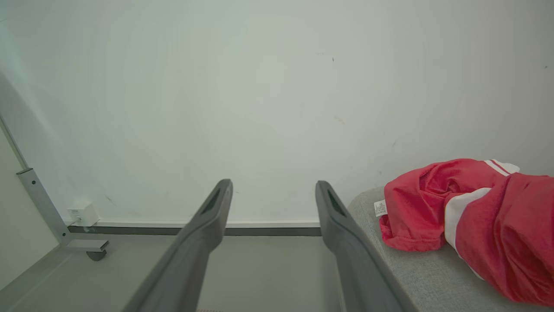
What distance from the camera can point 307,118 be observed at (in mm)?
621

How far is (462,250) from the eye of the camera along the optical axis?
22.3 cm

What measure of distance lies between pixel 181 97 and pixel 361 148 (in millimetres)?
565

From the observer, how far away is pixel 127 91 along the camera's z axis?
0.65m

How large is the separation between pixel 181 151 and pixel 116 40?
358mm

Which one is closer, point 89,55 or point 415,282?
point 415,282

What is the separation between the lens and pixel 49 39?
603 mm

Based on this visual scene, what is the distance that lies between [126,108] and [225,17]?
42.4 centimetres

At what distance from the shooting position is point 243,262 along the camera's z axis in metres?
0.73

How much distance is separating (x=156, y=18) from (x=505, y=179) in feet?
2.58

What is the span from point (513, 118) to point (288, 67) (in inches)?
24.83

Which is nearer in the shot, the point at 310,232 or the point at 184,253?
the point at 184,253

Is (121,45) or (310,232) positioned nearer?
(121,45)

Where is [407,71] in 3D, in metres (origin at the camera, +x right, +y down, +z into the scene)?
(0.339, -0.261, 0.536)

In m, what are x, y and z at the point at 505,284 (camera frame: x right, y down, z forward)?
(0.214, 0.105, 0.184)

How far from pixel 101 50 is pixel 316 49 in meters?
0.62

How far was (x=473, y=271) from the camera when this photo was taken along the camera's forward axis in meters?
0.23

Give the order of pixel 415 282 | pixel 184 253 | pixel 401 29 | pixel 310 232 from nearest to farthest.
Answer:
pixel 184 253
pixel 415 282
pixel 401 29
pixel 310 232

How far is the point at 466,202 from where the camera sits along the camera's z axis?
0.24 meters

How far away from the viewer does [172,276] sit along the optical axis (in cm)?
6.1

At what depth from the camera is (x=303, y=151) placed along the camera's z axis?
0.67 m

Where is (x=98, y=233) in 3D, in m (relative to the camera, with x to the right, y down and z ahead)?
(-0.790, 0.270, 0.915)

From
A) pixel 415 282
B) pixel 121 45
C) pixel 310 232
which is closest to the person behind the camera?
pixel 415 282
